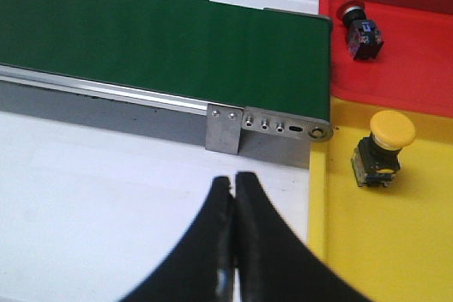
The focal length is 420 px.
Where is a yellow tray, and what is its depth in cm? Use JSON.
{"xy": [420, 241], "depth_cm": 37.1}
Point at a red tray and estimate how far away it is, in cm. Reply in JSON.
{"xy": [440, 63], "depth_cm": 53.3}
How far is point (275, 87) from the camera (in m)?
0.396
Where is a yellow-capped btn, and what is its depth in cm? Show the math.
Position in the image: (375, 164)
Opposite edges: (364, 184), (400, 113)
Apparent span = √((400 − 364)² + (184 − 113)²) = 80 px
Real span ≈ 7.5 cm
Distance from the camera = focal length × real span ÷ apparent span = 420 × 7.5 ÷ 80 = 39.4 cm
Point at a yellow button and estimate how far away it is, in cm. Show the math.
Position in the image: (394, 132)
Opposite edges: (383, 111), (401, 147)
Apparent span = √((401 − 383)² + (147 − 111)²) = 40 px
Real span ≈ 3.5 cm
Distance from the camera = focal length × real span ÷ apparent span = 420 × 3.5 ÷ 40 = 36.8 cm
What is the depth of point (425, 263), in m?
0.358
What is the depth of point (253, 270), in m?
0.072
